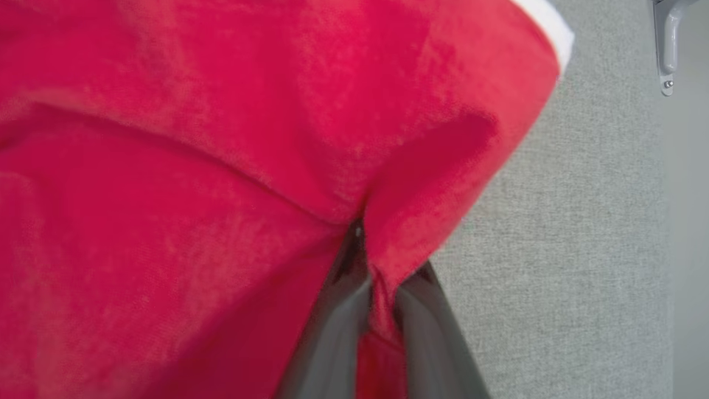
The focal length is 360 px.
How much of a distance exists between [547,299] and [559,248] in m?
0.03

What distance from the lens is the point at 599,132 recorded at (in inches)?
7.61

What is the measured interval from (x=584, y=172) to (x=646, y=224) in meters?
0.05

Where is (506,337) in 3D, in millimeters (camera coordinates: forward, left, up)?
(160, -68, -61)

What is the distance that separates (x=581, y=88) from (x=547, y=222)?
0.08 m

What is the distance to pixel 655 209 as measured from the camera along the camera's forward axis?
198 millimetres

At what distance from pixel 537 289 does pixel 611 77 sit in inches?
5.28

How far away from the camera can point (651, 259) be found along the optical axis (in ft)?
0.63

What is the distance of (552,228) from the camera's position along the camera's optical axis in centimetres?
17.5

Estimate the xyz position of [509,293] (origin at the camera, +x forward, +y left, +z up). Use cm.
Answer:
(16.4, -7.1, -4.3)

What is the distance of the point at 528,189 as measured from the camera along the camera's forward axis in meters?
0.17

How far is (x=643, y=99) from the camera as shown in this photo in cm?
20.9

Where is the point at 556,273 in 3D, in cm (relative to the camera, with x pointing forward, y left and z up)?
(17.2, -9.7, -3.6)

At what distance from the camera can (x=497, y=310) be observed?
161 mm

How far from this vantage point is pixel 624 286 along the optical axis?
184mm

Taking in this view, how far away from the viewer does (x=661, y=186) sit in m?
0.20

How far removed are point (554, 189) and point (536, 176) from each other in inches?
0.50
